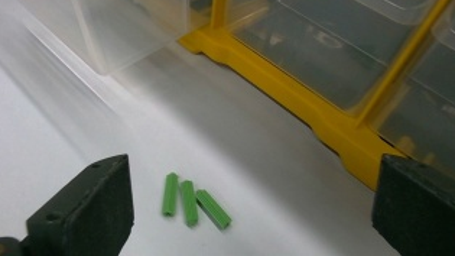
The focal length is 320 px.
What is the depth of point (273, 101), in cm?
22.4
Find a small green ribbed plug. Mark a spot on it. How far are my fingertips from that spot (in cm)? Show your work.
Where the fingertips would meet: pixel (251, 169), depth: about 11.2 cm
Small green ribbed plug: pixel (210, 206), depth: about 16.9 cm
Ahead = object depth - fingertip depth = 16.9 - 11.2 = 5.7 cm
Right of the fingertips: about -1.7 cm
Down from the fingertips: about 2.3 cm
Straight-line distance = sqrt(ahead^2 + right^2 + down^2) = sqrt(5.7^2 + (-1.7)^2 + 2.3^2) = 6.4 cm
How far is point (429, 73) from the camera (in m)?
0.146
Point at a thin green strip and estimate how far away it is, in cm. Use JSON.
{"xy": [169, 194], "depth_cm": 17.0}
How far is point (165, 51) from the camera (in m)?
0.245
